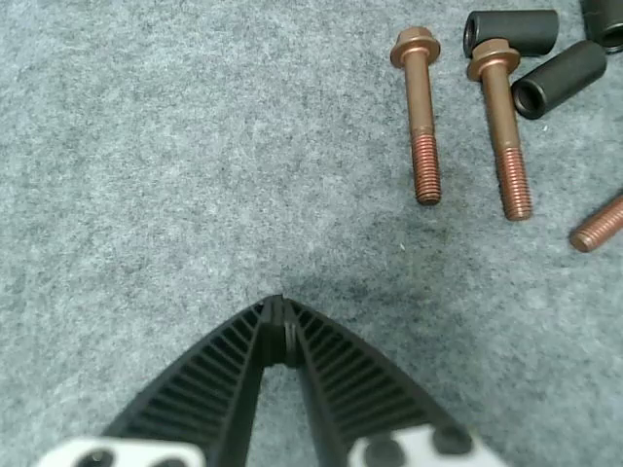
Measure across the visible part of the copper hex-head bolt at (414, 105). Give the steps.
Actual size ~ 7.1 cm
Edge pixels: (414, 27), (416, 195)
Size in pixels = sqrt((416 - 414)**2 + (195 - 27)**2) = 168 px
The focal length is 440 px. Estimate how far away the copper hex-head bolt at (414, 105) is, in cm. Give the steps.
Depth = focal length * actual size / size in pixels = 440 * 7.1 / 168 = 18.6 cm
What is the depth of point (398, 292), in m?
0.163
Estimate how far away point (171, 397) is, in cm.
9.0
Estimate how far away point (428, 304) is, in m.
0.161
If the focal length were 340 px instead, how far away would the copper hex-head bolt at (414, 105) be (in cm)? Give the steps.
Depth = focal length * actual size / size in pixels = 340 * 7.1 / 168 = 14.4 cm
